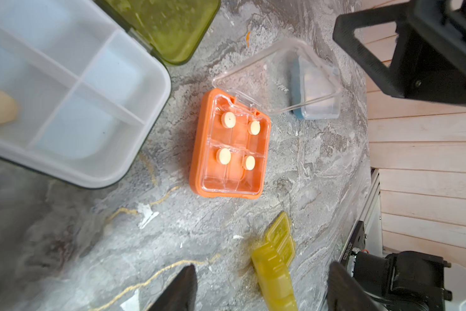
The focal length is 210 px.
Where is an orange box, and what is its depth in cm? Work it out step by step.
Location: (215, 180)
Edge pixels: (224, 196), (239, 101)
Size in pixels = sqrt((239 - 224)**2 + (196 - 101)**2) = 96 px
True size ~ 6.4 cm
Distance from the camera = focal length * true size / size in pixels = 210 * 6.4 / 96 = 14.0 cm
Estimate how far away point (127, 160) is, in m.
0.10
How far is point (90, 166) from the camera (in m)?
0.09
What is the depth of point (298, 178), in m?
0.26
